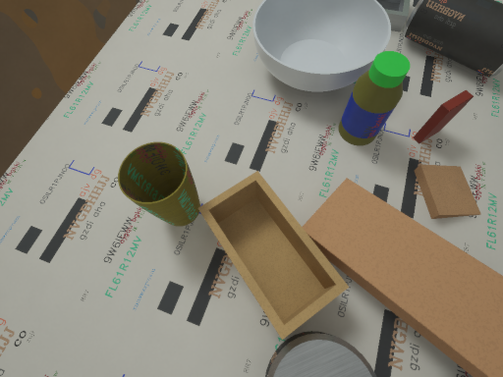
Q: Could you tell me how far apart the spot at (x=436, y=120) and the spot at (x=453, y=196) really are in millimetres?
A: 79 mm.
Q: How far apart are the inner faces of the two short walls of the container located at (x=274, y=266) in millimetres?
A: 108 mm.
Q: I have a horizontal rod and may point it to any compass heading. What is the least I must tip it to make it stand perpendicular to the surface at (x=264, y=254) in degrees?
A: 90°.
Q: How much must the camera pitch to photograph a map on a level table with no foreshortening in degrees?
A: 24°.
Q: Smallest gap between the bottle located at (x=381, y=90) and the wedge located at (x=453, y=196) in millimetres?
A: 54 mm.
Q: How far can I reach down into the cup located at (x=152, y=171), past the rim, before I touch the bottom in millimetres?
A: 82 mm.
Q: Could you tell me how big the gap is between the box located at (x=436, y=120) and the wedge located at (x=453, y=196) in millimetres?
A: 32 mm.
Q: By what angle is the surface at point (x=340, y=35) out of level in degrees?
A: 39°.
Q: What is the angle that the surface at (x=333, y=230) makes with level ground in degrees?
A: 9°.
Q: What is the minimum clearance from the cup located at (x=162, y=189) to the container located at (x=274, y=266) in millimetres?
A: 10 mm.
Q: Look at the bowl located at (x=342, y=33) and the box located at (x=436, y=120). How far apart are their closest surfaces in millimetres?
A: 80 mm.
